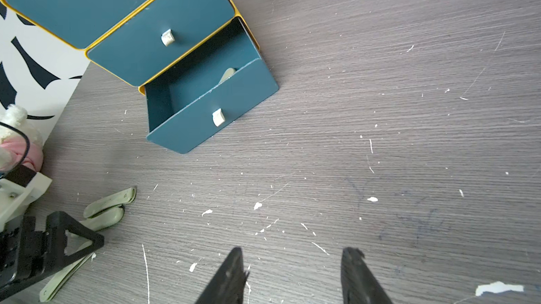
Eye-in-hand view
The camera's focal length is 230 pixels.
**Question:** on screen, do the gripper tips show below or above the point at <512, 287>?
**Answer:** In the image, the gripper tips are above the point at <512, 287>.

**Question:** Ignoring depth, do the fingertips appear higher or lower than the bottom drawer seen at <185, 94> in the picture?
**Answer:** The fingertips are lower in the picture.

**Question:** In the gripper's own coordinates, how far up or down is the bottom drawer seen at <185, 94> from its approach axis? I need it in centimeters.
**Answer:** Move the gripper 4.8 cm down.

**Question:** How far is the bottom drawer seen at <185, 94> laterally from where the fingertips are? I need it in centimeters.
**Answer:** It's 20.7 cm to the left.

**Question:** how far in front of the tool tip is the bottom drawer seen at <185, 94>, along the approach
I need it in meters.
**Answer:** 0.331 m or so.

